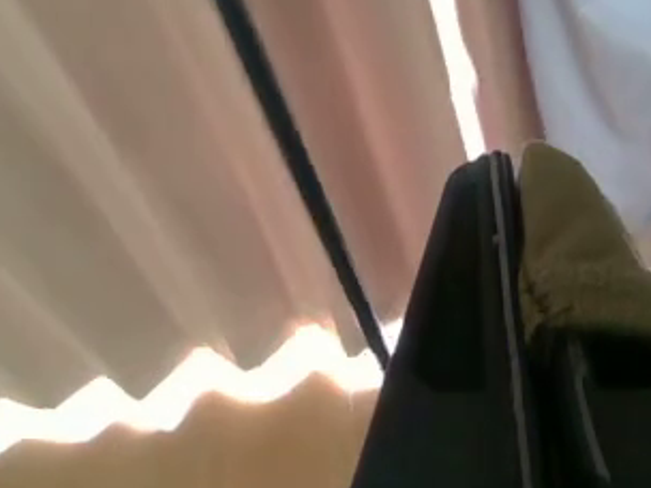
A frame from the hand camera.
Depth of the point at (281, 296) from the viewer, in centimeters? 111.4
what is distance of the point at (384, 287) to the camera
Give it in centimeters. 108.5
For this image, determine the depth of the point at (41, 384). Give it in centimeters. 123.4
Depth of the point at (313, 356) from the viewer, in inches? 47.0
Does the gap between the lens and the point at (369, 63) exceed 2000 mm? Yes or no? no
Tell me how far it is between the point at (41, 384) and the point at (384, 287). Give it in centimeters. 57.5
